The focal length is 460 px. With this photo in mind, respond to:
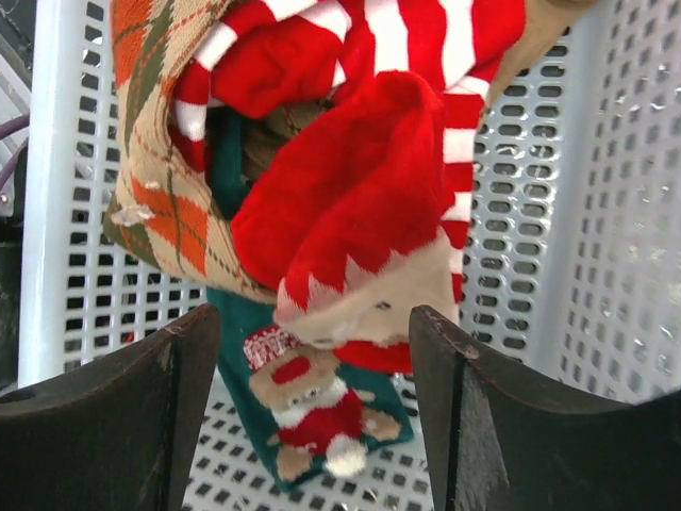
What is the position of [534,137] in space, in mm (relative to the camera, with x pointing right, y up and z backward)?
(94, 57, -224)

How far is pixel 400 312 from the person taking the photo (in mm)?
201

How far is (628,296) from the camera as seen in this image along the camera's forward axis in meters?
0.160

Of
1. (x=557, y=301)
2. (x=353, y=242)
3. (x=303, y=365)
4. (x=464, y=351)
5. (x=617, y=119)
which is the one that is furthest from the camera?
(x=303, y=365)

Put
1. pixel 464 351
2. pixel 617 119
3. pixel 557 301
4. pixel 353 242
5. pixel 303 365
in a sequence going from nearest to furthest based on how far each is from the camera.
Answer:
pixel 464 351, pixel 353 242, pixel 617 119, pixel 557 301, pixel 303 365

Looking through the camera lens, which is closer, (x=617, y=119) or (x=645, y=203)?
(x=645, y=203)

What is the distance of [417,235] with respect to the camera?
0.153 metres

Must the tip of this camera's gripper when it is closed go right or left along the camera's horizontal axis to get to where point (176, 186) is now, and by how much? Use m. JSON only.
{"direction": "left", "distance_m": 0.053}

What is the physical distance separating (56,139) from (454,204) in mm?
180

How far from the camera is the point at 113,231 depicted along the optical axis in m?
0.212

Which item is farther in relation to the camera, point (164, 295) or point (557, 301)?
point (164, 295)

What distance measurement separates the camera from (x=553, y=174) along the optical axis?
22.1cm

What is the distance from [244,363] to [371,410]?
0.251ft

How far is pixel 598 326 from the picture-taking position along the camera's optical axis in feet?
0.583

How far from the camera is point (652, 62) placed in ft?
0.533

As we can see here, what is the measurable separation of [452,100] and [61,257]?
0.188 m

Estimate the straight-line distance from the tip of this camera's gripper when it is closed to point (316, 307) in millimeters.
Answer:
18

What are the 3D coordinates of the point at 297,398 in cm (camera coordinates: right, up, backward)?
(-2.3, -7.6, -24.3)

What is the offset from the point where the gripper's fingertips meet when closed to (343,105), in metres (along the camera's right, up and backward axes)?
(0.010, 0.072, -0.015)

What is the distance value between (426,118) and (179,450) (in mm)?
113

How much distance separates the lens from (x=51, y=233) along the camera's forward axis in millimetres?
204

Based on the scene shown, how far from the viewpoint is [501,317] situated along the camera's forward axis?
0.231 m

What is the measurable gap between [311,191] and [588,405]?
133 millimetres

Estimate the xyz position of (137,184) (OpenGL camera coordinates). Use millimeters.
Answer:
(-78, 27, -175)

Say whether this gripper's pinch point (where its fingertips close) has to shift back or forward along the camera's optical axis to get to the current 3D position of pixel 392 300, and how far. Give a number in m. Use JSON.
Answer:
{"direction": "forward", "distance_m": 0.038}

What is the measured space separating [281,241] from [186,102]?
0.203 feet
